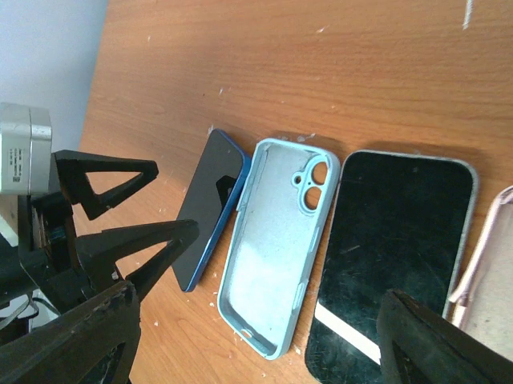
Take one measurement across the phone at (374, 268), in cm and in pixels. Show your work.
Real size ≈ 7.0 cm
Edge pixels: (326, 258), (453, 284)
Apparent size = √((453 − 326)² + (284 − 258)²) = 130 px
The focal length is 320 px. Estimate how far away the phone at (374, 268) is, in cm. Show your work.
Distance from the camera = focal length × real size / apparent size = 320 × 7.0 / 130 = 17.2 cm
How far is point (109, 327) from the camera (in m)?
0.079
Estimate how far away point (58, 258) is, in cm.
19.8
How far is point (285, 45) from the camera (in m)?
0.249
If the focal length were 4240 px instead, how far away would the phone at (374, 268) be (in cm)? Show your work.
Distance from the camera = focal length × real size / apparent size = 4240 × 7.0 / 130 = 228.3 cm
